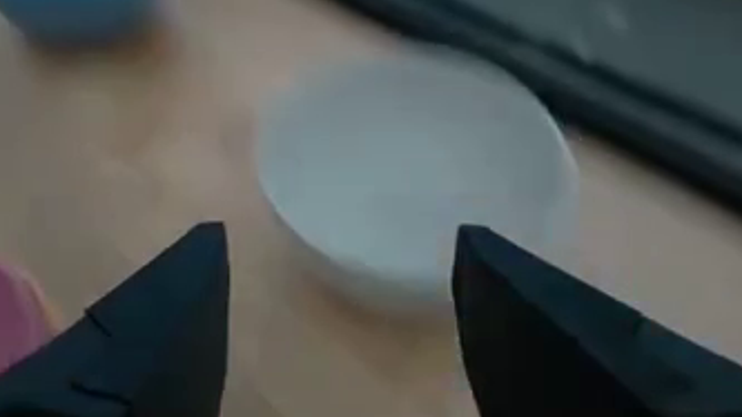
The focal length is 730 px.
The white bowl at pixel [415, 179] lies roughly 324mm from the fingertips.
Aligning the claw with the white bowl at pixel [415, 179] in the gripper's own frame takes 76mm to the right and 117mm down.
